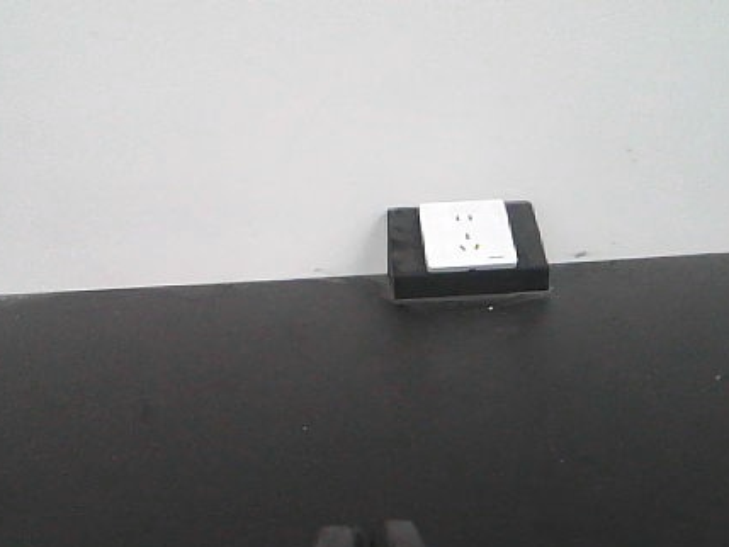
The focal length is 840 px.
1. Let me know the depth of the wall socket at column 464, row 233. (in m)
0.807 m
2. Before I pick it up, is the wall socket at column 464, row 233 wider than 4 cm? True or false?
true
